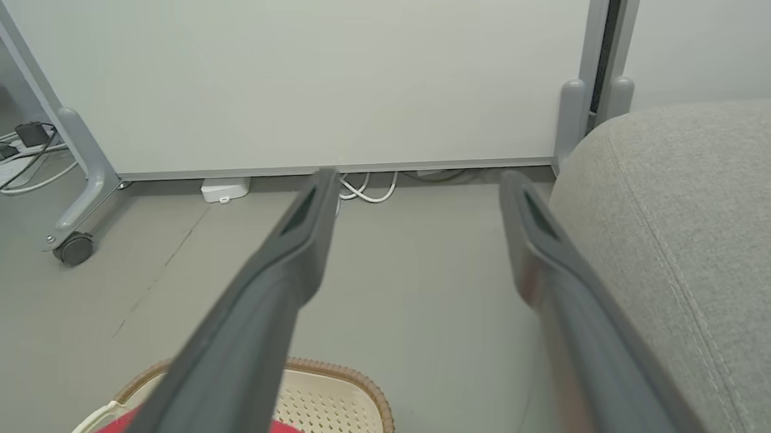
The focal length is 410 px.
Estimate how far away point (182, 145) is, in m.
0.810
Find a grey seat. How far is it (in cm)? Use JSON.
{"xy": [726, 214], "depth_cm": 27.1}
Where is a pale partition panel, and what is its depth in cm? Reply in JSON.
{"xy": [292, 14], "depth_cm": 64.6}
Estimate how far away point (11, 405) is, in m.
0.548
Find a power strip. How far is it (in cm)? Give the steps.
Position in the image: (224, 188)
Endpoints: (201, 191), (248, 189)
Size in pixels = √((248 − 201)² + (191 − 189)²) = 47 px
Physical size ≈ 9.7 cm
Distance = focal length × physical size / size in pixels = 410 × 9.7 / 47 = 84.6 cm
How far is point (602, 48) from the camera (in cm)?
68.0
